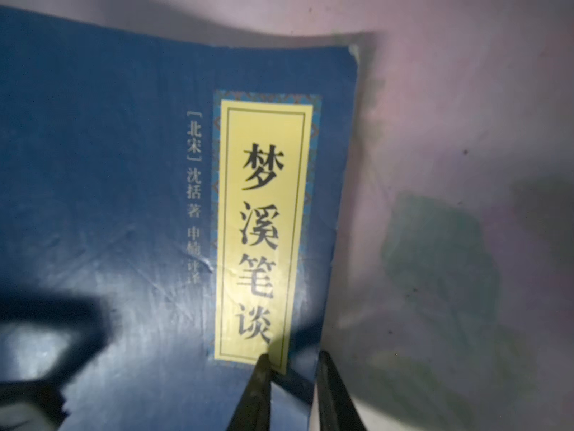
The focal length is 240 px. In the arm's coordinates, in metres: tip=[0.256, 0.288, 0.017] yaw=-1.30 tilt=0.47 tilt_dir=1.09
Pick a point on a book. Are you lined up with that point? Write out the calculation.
Book: at (142, 165)
Where the gripper would land: (285, 357)
Error right in the image: about -0.045 m
Error up in the image: about 0.069 m
Image right, in the arm's axes = (cos(yaw), sin(yaw)) = (cos(-1.30), sin(-1.30)) = (0.267, -0.964)
Image up, in the arm's axes = (-sin(yaw), cos(yaw)) = (0.964, 0.267)
Move = error right * image right + error up * image up = -0.045 * (0.267, -0.964) + 0.069 * (0.964, 0.267) = (0.055, 0.062) m
Goal = tip + move = (0.256, 0.288) + (0.055, 0.062) = (0.311, 0.350) m
Distance to move = sqrt(0.055^2 + 0.062^2) = 0.083 m
Lined up (within 0.02 m)? 0.083 >= 0.02, so no
